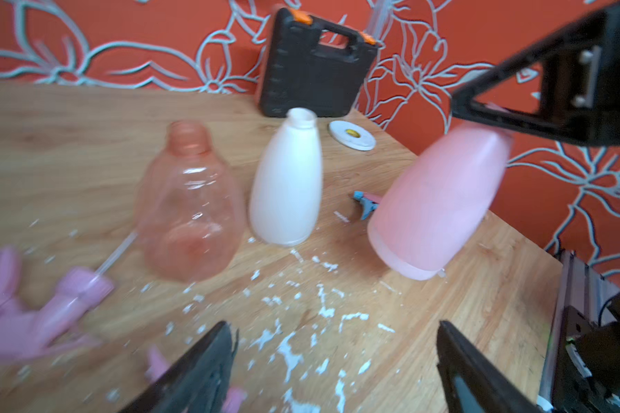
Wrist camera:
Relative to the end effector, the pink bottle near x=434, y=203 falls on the right.
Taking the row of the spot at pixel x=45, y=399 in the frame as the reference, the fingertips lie above it.
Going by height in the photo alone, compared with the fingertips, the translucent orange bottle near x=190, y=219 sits higher.
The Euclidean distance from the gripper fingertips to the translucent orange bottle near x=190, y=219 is 15 cm.
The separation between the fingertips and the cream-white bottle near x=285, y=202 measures 16 cm.
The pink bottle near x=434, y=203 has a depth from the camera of 19 cm.
